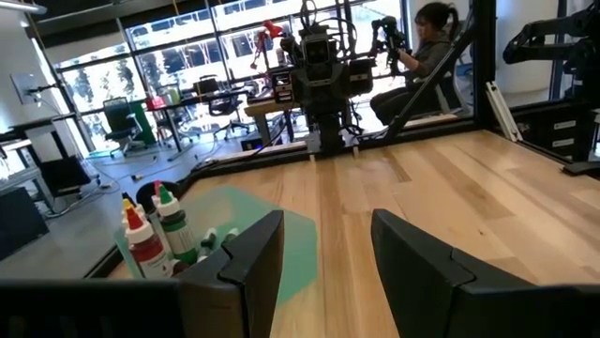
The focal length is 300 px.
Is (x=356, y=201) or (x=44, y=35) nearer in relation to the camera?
(x=356, y=201)

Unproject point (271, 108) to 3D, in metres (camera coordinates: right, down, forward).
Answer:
(-0.191, -0.395, 1.896)

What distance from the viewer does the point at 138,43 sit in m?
4.17

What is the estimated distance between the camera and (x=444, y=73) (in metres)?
0.68

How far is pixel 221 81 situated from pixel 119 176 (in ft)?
6.10

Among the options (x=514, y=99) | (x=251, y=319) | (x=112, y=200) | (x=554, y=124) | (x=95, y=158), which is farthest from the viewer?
(x=95, y=158)

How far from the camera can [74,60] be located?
13.871 ft

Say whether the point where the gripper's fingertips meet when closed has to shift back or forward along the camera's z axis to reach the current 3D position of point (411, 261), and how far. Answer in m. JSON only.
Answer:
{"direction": "back", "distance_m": 0.035}

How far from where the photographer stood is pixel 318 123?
0.74 metres

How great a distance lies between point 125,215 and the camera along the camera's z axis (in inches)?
14.38

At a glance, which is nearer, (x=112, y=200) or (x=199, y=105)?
(x=112, y=200)

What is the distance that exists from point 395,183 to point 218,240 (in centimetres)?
31.7

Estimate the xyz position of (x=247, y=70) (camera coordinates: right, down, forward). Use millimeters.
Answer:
(-748, -1393, 4191)

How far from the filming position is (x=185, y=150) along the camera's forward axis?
440.2 centimetres

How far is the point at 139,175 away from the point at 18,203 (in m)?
1.27

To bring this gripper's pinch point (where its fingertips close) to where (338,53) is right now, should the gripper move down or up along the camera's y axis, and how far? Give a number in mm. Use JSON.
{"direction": "up", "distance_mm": 251}

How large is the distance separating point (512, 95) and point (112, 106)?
5458 mm

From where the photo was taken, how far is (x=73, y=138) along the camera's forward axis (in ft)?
13.28

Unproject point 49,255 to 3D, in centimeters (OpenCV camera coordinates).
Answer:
(-200.8, 66.6, 238.4)

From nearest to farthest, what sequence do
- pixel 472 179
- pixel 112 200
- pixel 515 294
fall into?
pixel 515 294, pixel 472 179, pixel 112 200

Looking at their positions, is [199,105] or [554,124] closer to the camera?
[554,124]

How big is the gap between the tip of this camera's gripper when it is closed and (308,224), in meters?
0.24

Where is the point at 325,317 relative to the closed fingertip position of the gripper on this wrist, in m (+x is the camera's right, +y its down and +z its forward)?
(0.013, 0.125, 0.190)

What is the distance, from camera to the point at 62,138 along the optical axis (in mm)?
3712

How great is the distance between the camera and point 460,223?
1.303ft

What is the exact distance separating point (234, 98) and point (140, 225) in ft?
13.37

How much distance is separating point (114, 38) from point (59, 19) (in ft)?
2.39
